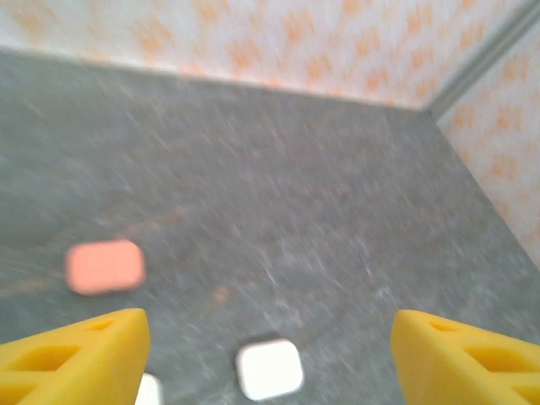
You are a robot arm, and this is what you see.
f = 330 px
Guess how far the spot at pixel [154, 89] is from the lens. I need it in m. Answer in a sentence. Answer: Relative to the camera, the spot at pixel [154, 89] sits at a depth of 0.459 meters.
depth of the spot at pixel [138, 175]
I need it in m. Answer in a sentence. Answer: In this image, the depth of the spot at pixel [138, 175] is roughly 0.372 meters.
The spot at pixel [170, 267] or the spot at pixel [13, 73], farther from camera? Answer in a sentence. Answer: In this photo, of the spot at pixel [170, 267] and the spot at pixel [13, 73], the more distant one is the spot at pixel [13, 73].
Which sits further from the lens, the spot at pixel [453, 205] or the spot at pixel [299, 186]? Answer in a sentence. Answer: Seen from the camera, of the spot at pixel [299, 186] and the spot at pixel [453, 205] the further one is the spot at pixel [453, 205].
